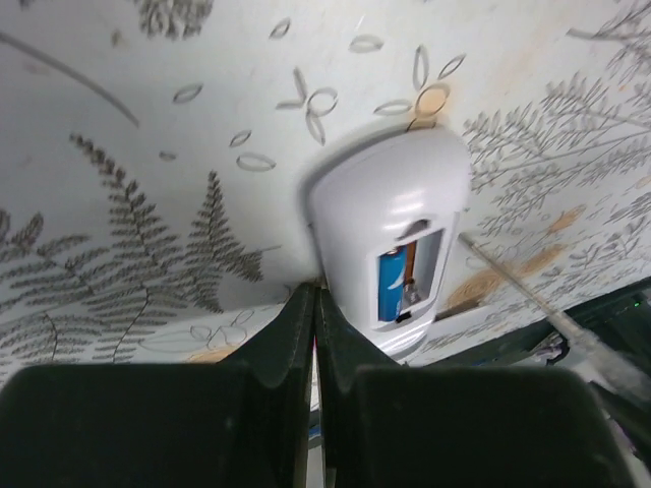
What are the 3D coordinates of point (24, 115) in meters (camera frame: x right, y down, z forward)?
(-0.050, -0.023, 0.068)

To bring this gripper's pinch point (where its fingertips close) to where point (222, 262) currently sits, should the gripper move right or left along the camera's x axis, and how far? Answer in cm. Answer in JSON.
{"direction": "left", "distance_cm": 2.7}

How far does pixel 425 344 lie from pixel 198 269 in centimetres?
18.8

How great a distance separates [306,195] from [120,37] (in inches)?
2.29

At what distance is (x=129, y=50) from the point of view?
0.07 m

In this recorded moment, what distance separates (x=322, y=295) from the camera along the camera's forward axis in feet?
0.42

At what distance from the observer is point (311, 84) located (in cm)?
8.5

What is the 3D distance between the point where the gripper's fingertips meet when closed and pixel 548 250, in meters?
0.15

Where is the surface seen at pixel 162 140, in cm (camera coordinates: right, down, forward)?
(-3.2, -2.2, 8.1)

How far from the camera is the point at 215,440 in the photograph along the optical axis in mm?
30

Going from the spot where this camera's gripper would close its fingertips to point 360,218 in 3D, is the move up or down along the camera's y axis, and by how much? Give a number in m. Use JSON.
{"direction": "up", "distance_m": 0.026}

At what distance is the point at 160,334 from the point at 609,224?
0.808 ft

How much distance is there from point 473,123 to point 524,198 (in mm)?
64

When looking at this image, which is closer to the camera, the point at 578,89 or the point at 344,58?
the point at 344,58

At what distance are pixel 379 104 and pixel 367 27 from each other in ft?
0.06

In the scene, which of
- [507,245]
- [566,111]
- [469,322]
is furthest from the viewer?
[469,322]

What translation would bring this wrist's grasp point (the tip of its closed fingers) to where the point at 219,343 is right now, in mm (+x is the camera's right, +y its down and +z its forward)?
(-36, 19, 4)

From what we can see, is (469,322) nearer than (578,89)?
No

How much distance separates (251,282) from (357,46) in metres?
0.08

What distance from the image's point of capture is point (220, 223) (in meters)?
0.10

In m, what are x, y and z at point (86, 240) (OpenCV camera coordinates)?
(-0.054, -0.002, 0.092)

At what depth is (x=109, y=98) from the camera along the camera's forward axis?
71mm

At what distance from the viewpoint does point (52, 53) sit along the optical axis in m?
0.06

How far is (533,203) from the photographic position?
170 mm

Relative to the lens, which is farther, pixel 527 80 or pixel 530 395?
pixel 527 80

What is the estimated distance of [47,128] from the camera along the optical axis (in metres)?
0.07

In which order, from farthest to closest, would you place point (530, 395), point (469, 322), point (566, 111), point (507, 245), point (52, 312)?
1. point (469, 322)
2. point (507, 245)
3. point (566, 111)
4. point (52, 312)
5. point (530, 395)
